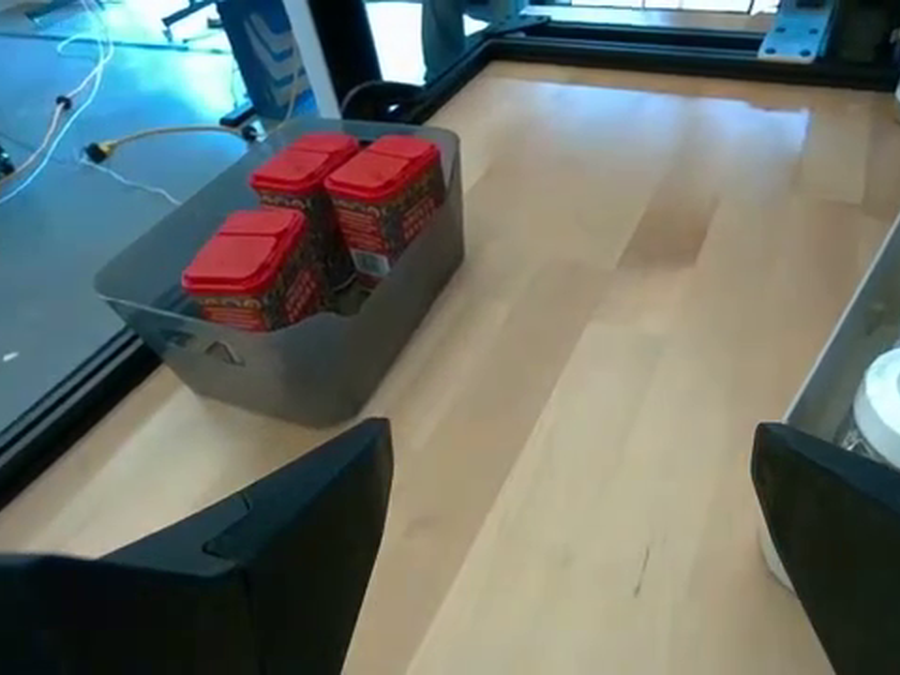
[request] Bucketing x into two bins where bin 0 is the right half, which does the part of the pale grey plastic bin at (x=302, y=372) fall in, column 0 or column 1?
A) column 0
B) column 1
[reply] B) column 1
[request] A puck slides from the pale grey plastic bin at (x=302, y=372) horizontally toward the left border of the image. Will it go over the image's central vertical line?
A) no
B) yes
[reply] A) no
